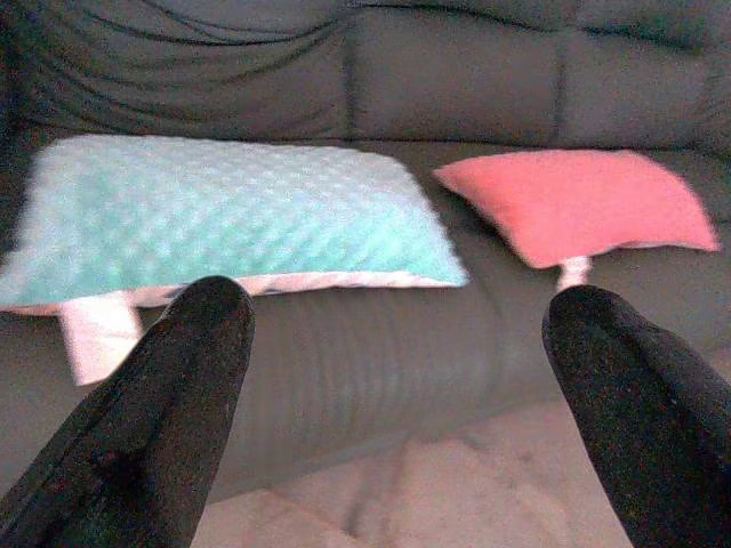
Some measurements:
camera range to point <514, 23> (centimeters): 94.9
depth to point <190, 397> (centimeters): 6.8
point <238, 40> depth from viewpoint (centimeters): 69.9
